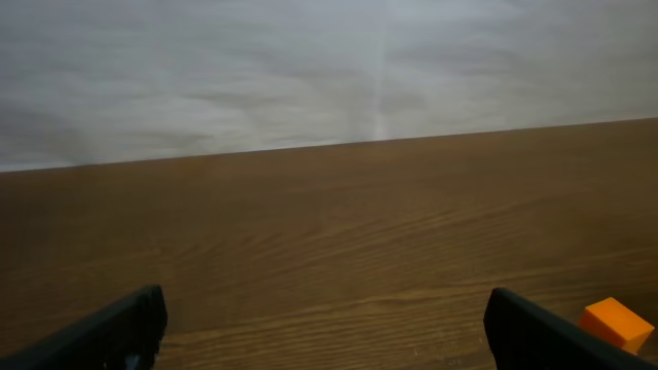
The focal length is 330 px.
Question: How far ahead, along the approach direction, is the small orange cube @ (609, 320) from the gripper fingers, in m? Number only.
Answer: 0.098

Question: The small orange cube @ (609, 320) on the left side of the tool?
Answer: No

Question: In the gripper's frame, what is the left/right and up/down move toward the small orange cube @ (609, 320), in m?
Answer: right 0.185 and down 0.103

